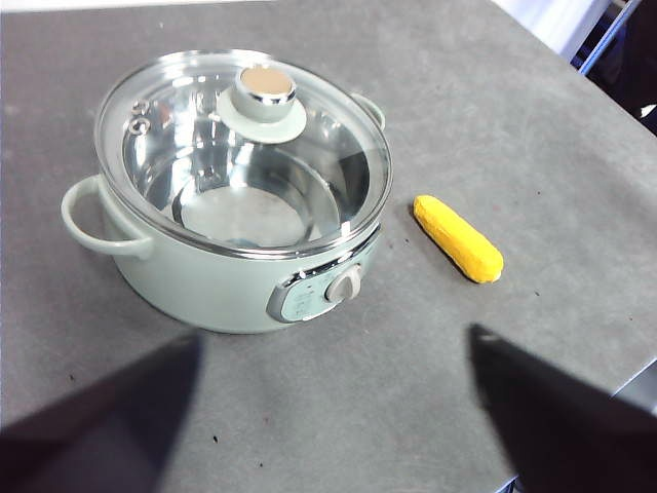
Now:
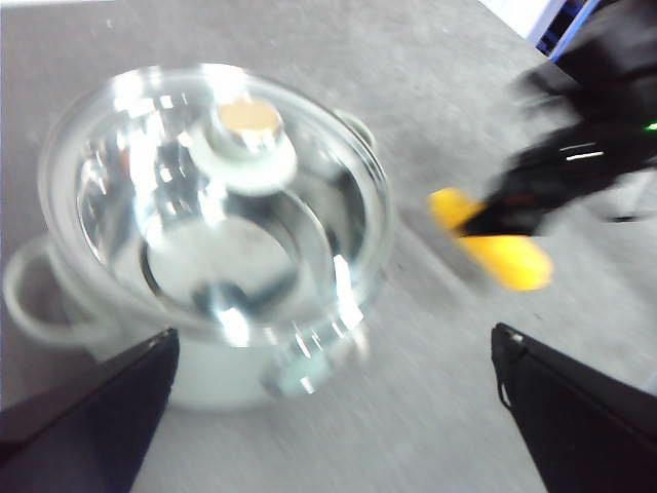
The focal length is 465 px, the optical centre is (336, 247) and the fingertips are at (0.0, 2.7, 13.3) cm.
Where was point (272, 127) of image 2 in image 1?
[286, 93]
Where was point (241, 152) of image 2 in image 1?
[257, 106]
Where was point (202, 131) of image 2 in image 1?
[228, 94]
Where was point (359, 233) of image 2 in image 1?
[362, 194]
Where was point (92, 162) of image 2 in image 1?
[139, 122]
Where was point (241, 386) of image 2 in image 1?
[251, 306]
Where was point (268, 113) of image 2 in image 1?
[283, 81]
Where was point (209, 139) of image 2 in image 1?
[233, 98]
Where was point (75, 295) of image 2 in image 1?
[118, 218]
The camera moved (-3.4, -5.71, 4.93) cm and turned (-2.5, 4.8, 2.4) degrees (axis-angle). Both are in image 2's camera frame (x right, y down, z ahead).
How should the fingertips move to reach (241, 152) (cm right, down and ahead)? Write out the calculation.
Match in image 1: (257, 106)
Lens distortion: small
With the camera's turn undone = (257, 106) rotated by (2.5, -4.8, -2.4) degrees = (208, 85)
Parallax in y = 85 - 152 = -67 px
Pixels from centre = 85 - 247 = -162 px
Depth = (focal length * move down - pixels from centre * move ahead) / parallax = (465 * (-5.71) - (-162) * 4.93) / (-67) = (-2655.15 - (-798.66)) / (-67) = -1856.49 / (-67) = 27.7 cm
Right of the camera = (x - centre x) * depth / focal length = (241 - 336) * 27.7 / 465 = -5.7 cm
Down from the camera = (y - centre y) * depth / focal length = (152 - 247) * 27.7 / 465 = -5.7 cm
Offset = (right, down, depth) - fingertips = (-5.7, -5.7, 27.7) - (0.0, 2.7, 13.3) = (-5.7, -8.4, 14.4) cm
Would closing now pinch that exact spot? no
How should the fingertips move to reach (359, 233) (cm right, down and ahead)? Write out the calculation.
Match in image 1: (362, 194)
Lens distortion: small
With the camera's turn undone = (362, 194) rotated by (2.5, -4.8, -2.4) degrees = (320, 173)
Parallax in y = 173 - 233 = -60 px
Pixels from centre = 173 - 247 = -74 px
Depth = (focal length * move down - pixels from centre * move ahead) / parallax = (465 * (-5.71) - (-74) * 4.93) / (-60) = (-2655.15 - (-364.82)) / (-60) = -2290.33 / (-60) = 38.2 cm
Right of the camera = (x - centre x) * depth / focal length = (359 - 336) * 38.2 / 465 = 1.9 cm
Down from the camera = (y - centre y) * depth / focal length = (233 - 247) * 38.2 / 465 = -1.2 cm
Offset = (right, down, depth) - fingertips = (1.9, -1.2, 38.2) - (0.0, 2.7, 13.3) = (1.9, -3.9, 24.9) cm
Would closing now pinch that exact spot? no
